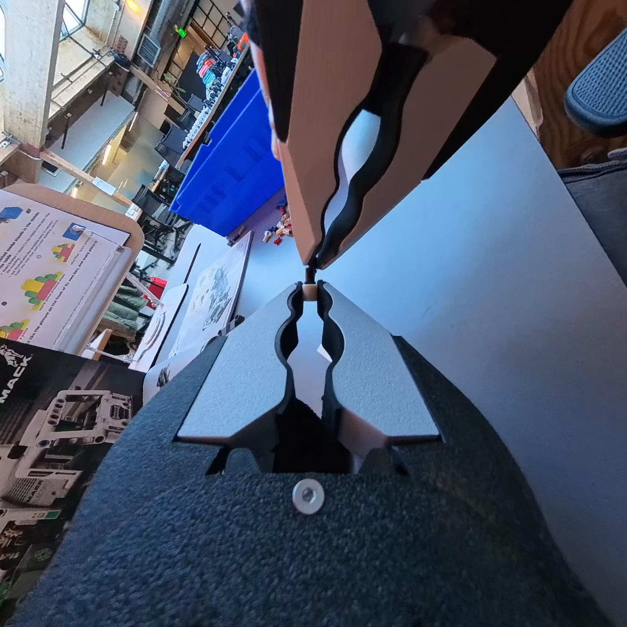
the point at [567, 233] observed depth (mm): 125
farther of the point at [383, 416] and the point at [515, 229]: point at [515, 229]
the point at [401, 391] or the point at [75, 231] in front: point at [401, 391]
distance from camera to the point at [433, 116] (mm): 93
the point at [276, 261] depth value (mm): 323
